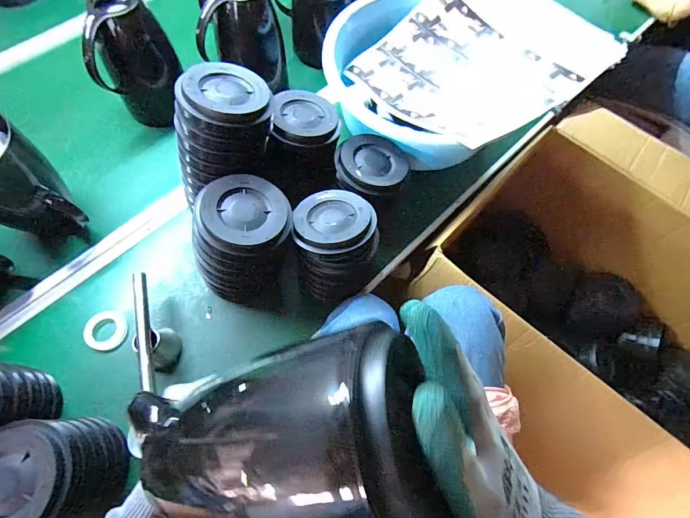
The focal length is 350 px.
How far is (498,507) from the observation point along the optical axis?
188mm

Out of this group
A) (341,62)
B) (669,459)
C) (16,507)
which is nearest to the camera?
(16,507)

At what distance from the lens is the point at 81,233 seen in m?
0.556

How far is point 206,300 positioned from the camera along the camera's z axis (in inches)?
21.85

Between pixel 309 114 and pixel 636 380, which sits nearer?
pixel 309 114

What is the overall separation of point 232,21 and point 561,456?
0.902m

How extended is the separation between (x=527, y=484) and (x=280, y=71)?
28.86 inches

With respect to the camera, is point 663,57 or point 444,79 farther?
point 663,57

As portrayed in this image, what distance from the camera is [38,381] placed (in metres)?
0.455

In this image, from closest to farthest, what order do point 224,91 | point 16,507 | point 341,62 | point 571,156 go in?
point 16,507 → point 224,91 → point 341,62 → point 571,156

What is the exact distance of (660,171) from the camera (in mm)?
762

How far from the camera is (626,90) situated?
4.195 feet

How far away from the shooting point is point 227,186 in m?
0.465

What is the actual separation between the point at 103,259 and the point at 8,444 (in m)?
0.303

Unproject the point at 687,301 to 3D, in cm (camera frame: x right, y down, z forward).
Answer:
(74.0, 9.4, 81.0)

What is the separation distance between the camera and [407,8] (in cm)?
71.3

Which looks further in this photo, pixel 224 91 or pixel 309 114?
pixel 309 114

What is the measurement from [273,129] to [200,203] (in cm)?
15.7

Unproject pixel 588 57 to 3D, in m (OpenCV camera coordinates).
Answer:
(0.513, -0.428, 0.802)

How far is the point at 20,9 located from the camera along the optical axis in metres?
0.875

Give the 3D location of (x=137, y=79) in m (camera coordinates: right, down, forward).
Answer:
(-0.377, -0.323, 0.627)

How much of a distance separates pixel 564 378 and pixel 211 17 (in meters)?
0.801

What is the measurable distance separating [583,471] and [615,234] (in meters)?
0.507
